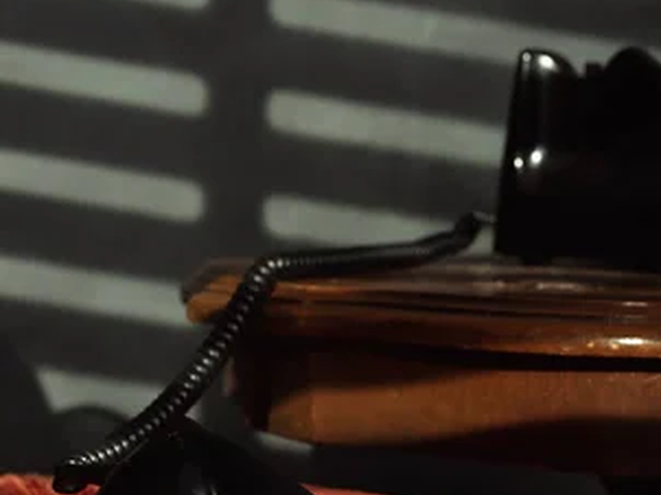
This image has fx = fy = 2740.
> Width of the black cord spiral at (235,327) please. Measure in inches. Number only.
0.4
